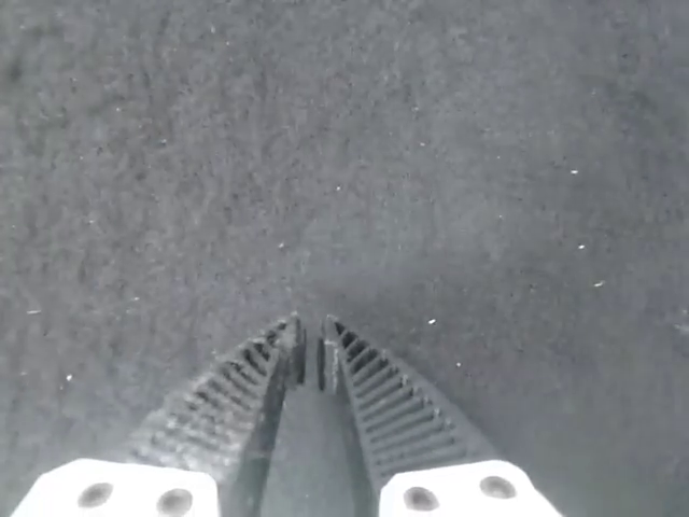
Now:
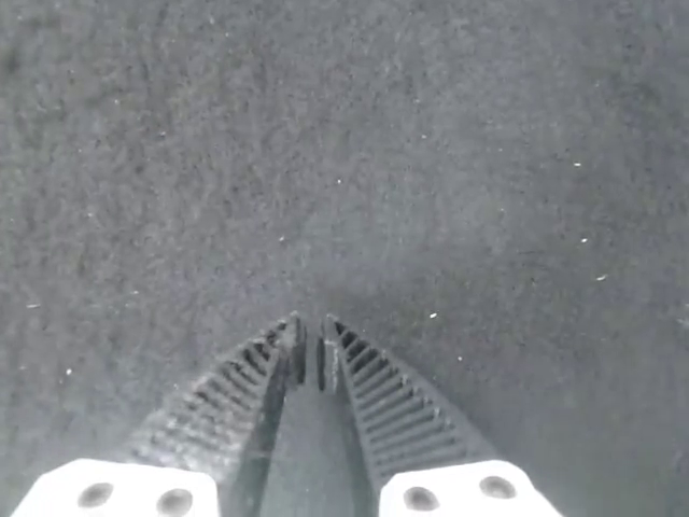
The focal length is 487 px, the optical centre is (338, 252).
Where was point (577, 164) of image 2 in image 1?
[574, 171]
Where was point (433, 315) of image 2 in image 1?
[432, 321]
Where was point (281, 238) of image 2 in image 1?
[281, 245]
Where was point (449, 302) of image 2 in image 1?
[447, 308]
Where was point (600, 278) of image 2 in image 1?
[597, 284]
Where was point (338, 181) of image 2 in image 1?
[337, 188]
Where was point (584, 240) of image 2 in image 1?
[581, 247]
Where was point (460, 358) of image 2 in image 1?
[458, 364]
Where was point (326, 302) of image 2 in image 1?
[326, 308]
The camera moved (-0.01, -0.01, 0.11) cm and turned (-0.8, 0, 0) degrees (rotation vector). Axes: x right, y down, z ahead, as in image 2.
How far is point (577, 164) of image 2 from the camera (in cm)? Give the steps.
Same point in image 1: (574, 171)
Lens distortion: small
Without the rotation = (574, 171) rotated by (0.8, 0, 0) degrees = (575, 164)
Shift in x = 575 - 577 = -2 px, too small to triangulate
Depth by eye ≈ 16.1 cm
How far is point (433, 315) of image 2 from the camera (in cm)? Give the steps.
Same point in image 1: (432, 321)
Lens distortion: small
Without the rotation = (432, 321) rotated by (0.8, 0, 0) degrees = (432, 314)
Shift in x = 432 - 433 = -1 px, too small to triangulate
Depth by eye ≈ 14.7 cm
